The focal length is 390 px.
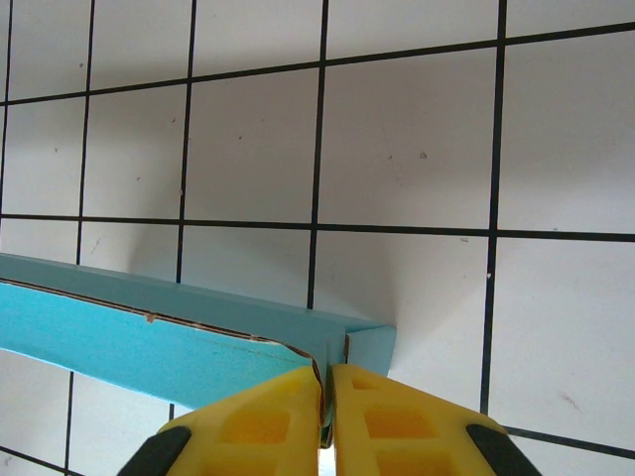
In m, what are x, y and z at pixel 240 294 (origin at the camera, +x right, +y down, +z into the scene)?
(-0.050, 0.034, 0.255)

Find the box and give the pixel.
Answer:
[130,342]

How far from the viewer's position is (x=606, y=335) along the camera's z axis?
0.604 feet

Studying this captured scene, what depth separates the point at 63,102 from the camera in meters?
0.319

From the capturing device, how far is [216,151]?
0.265 metres

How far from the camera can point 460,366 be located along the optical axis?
207mm

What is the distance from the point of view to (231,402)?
73mm

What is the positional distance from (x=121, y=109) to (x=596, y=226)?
0.318m

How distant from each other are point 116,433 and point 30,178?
22.4 cm

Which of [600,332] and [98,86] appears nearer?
[600,332]

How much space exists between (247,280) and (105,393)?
152mm

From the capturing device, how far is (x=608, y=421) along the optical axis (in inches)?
7.21

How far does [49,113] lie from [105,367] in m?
0.292

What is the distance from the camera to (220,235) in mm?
262

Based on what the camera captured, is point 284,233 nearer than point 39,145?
Yes

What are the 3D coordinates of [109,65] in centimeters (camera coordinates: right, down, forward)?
(-16.2, -13.7, 30.2)

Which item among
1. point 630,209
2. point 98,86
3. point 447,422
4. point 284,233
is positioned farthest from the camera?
point 98,86

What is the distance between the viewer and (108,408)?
0.963 feet
